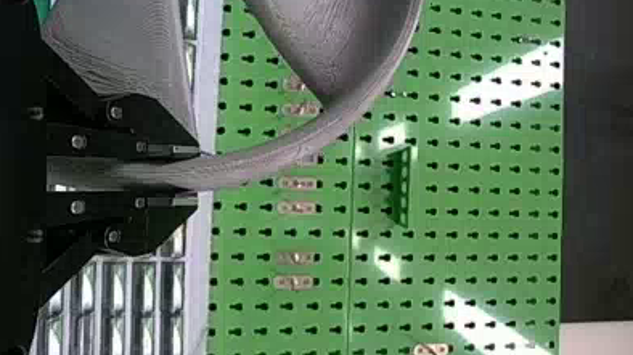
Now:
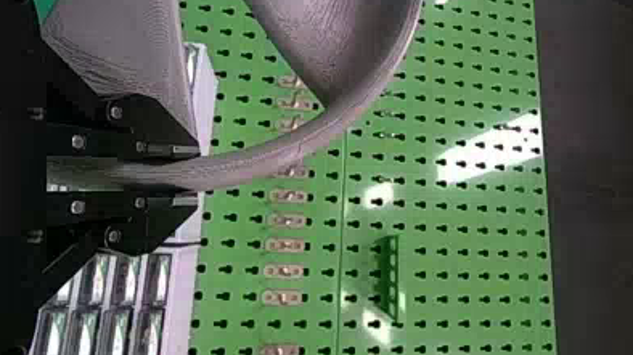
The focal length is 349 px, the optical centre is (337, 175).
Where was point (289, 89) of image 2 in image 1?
hidden
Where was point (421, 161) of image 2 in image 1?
[435, 98]
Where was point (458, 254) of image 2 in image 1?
[470, 191]
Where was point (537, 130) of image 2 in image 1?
[558, 64]
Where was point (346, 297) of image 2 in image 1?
[358, 232]
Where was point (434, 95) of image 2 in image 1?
[450, 27]
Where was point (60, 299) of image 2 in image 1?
hidden
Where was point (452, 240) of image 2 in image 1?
[464, 177]
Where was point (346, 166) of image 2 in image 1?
hidden
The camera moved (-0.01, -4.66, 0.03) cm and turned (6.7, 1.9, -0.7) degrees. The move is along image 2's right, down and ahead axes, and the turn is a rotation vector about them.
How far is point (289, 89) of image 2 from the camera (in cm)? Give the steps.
Same point in image 1: hidden, so can't triangulate
Depth ~ 75.3 cm
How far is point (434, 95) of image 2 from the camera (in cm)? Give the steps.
Same point in image 1: (450, 27)
Lens distortion: small
Without the rotation = (450, 27) rotated by (-6.7, -1.9, 0.7) degrees = (435, 75)
Disparity in y = 75 - 95 = -20 px
Pixels from centre = 75 - 175 = -100 px
Depth = (focal length * move down - pixels from centre * move ahead) / disparity = (349 * (-4.66) - (-100) * 0.03) / (-20) = (-1626.34 - (-3)) / (-20) = -1623.34 / (-20) = 81.2 cm
